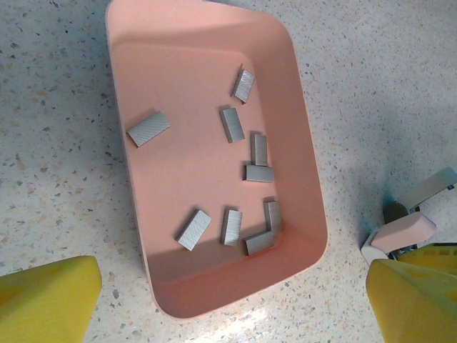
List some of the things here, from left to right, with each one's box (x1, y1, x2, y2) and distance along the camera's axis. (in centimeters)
pink plastic tray: [106, 0, 327, 318]; 20.8 cm
silver metal staple block: [127, 111, 170, 147]; 18.6 cm
silver metal staple block: [176, 210, 211, 251]; 18.8 cm
silver metal staple block: [221, 209, 243, 247]; 20.7 cm
silver metal staple block: [221, 108, 245, 143]; 21.5 cm
silver metal staple block: [232, 69, 255, 104]; 22.4 cm
silver metal staple block: [243, 231, 274, 256]; 21.8 cm
silver metal staple block: [243, 165, 274, 182]; 21.9 cm
silver metal staple block: [251, 134, 268, 166]; 22.6 cm
silver metal staple block: [263, 201, 282, 235]; 22.8 cm
pink stapler: [361, 167, 457, 264]; 24.4 cm

